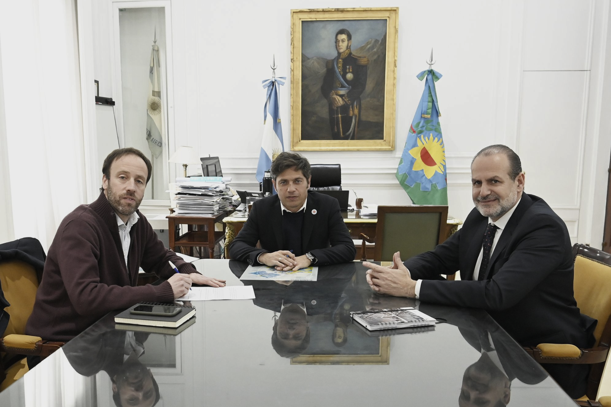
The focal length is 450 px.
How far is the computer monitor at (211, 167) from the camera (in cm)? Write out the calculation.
Edge pixels: (200, 158), (222, 175)
True size across the view: about 30.1 cm
Apparent size = sqrt((222 - 200)^2 + (175 - 158)^2) = 28 px
Depth = focal length * true size / apparent size = 450 * 30.1 / 28 = 483.8 cm
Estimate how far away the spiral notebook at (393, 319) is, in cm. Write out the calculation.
Edge pixels: (350, 312), (437, 321)
True size across the view: about 27.3 cm
Apparent size = sqrt((437 - 350)^2 + (321 - 312)^2) = 87 px
Depth = focal length * true size / apparent size = 450 * 27.3 / 87 = 141.2 cm
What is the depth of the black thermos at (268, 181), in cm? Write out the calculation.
Edge pixels: (266, 170), (267, 195)
True size across the view: about 24.0 cm
Apparent size = sqrt((267 - 266)^2 + (195 - 170)^2) = 25 px
Depth = focal length * true size / apparent size = 450 * 24.0 / 25 = 432.0 cm
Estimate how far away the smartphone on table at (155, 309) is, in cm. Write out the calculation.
Edge pixels: (133, 308), (180, 311)
True size across the view: about 14.9 cm
Apparent size = sqrt((180 - 133)^2 + (311 - 308)^2) = 47 px
Depth = focal length * true size / apparent size = 450 * 14.9 / 47 = 142.7 cm
